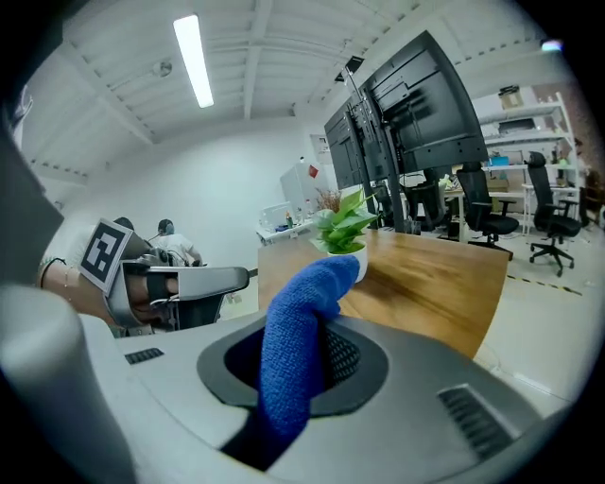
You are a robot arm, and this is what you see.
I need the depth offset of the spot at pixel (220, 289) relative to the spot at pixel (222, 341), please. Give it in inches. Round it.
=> Around 3 inches.
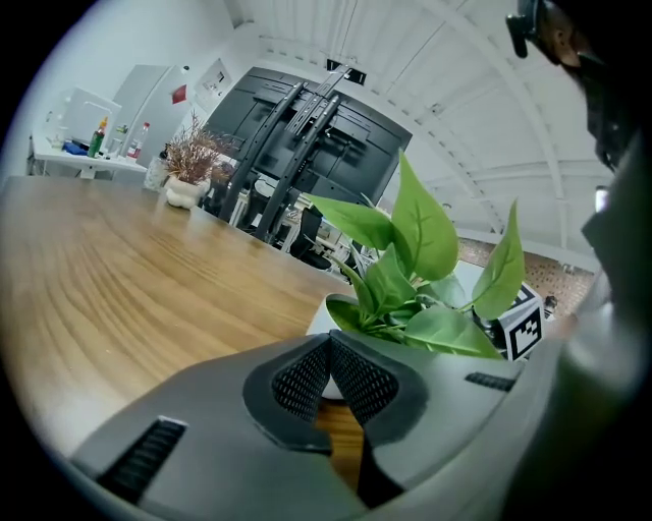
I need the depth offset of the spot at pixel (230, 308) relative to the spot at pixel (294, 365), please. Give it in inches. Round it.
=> Around 4 inches.
